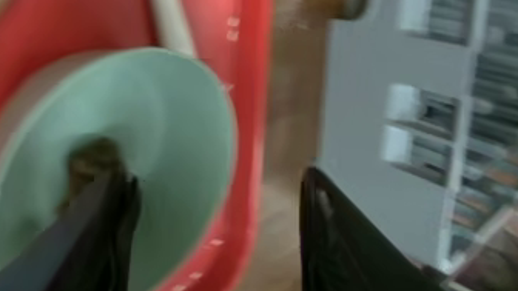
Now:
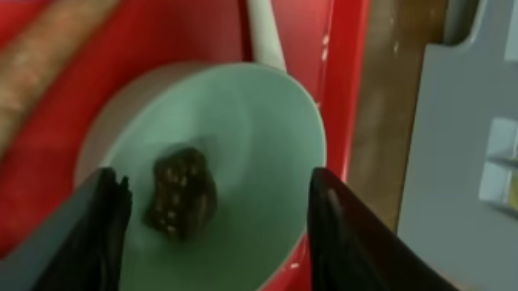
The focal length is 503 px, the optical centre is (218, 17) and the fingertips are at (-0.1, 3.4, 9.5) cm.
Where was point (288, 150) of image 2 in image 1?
[201, 133]
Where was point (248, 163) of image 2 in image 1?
[162, 148]
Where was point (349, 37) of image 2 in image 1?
[254, 17]
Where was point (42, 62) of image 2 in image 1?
out of view
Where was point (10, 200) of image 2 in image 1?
out of view
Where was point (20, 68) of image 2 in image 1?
out of view
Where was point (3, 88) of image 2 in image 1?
out of view
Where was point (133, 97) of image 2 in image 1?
[32, 91]
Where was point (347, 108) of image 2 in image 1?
[257, 86]
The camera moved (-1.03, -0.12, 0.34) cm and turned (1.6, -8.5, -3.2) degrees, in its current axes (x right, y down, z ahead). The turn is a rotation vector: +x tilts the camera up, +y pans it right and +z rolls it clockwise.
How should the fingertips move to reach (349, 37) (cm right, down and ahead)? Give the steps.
Same point in image 1: (254, 17)
Lens distortion: small
Without the rotation = (254, 17) rotated by (-1.6, 8.5, 3.2) degrees = (330, 35)
Shift in x = 330 - 349 = -19 px
Pixels from centre = 330 - 218 = 112 px
Depth = (focal length × move right - pixels from centre × move ahead) / shift = (503 × (-1.03) - 112 × 0.34) / (-19) = (-518.09 - 38.08) / (-19) = -556.17 / (-19) = 29.3 cm
Right of the camera = (x - centre x) × depth / focal length = (349 - 218) × 29.3 / 503 = 7.6 cm
Down from the camera = (y - centre y) × depth / focal length = (37 - 17) × 29.3 / 503 = 1.2 cm
From the fingertips = (right, down, depth) - fingertips = (7.6, 1.2, 29.3) - (-0.1, 3.4, 9.5) = (7.7, -2.2, 19.8) cm
Would closing now pinch that exact spot? no
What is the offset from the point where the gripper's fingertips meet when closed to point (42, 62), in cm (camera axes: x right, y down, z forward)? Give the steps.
Same point in image 1: out of view, so can't triangulate
Depth by eye ≈ 18.3 cm
Right of the camera = (x - centre x) × depth / focal length = (42 - 218) × 18.3 / 503 = -6.4 cm
Down from the camera = (y - centre y) × depth / focal length = (62 - 17) × 18.3 / 503 = 1.6 cm
From the fingertips = (right, down, depth) - fingertips = (-6.4, 1.6, 18.3) - (-0.1, 3.4, 9.5) = (-6.3, -1.8, 8.8) cm
Would closing now pinch that exact spot? no
